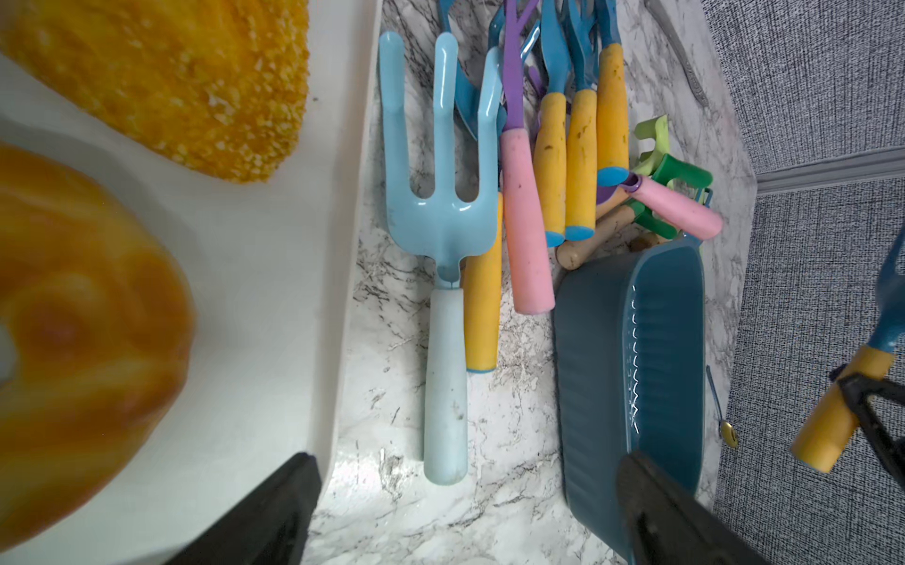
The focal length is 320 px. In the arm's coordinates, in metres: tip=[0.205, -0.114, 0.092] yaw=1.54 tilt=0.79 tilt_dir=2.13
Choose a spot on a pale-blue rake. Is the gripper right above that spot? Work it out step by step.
Pale-blue rake: at (443, 342)
Where the gripper would land: (354, 385)
Gap right in the image ~ 0.041 m
Gap up in the image ~ 0.018 m
Image right, in the arm's axes = (cos(yaw), sin(yaw)) = (cos(1.54), sin(1.54)) = (0.031, 1.000)
Image up, in the arm's axes = (-sin(yaw), cos(yaw)) = (-1.000, 0.031)
Move = gap right * image right + gap up * image up = 0.041 * (0.031, 1.000) + 0.018 * (-1.000, 0.031) = (-0.017, 0.042) m
Goal = tip + move = (0.205, -0.114) + (-0.017, 0.042) = (0.188, -0.072) m
Length of the move = sqrt((-0.017)**2 + 0.042**2) = 0.045 m
Lined up (within 0.02 m)? 0.045 >= 0.02, so no
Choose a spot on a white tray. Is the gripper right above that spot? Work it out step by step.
White tray: at (274, 294)
Where the gripper would land: (354, 385)
Gap right in the image ~ -0.034 m
Gap up in the image ~ 0.046 m
Image right, in the arm's axes = (cos(yaw), sin(yaw)) = (cos(1.54), sin(1.54)) = (0.031, 1.000)
Image up, in the arm's axes = (-sin(yaw), cos(yaw)) = (-1.000, 0.031)
Move = gap right * image right + gap up * image up = -0.034 * (0.031, 1.000) + 0.046 * (-1.000, 0.031) = (-0.047, -0.033) m
Goal = tip + move = (0.205, -0.114) + (-0.047, -0.033) = (0.158, -0.147) m
Length of the move = sqrt((-0.047)**2 + (-0.033)**2) = 0.057 m
Lined up (within 0.02 m)? 0.057 >= 0.02, so no
